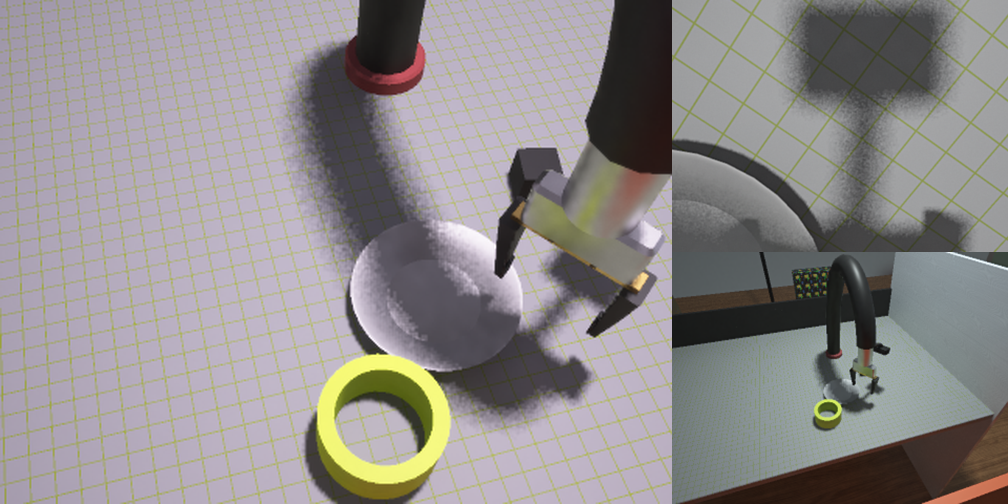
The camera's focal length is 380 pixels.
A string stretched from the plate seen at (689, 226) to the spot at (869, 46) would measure 129 mm.
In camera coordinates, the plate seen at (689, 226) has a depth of 200 mm.
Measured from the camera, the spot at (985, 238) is 199 mm away.
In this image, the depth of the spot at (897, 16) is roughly 170 mm.
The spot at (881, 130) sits 185 mm from the camera.
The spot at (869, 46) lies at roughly 174 mm from the camera.
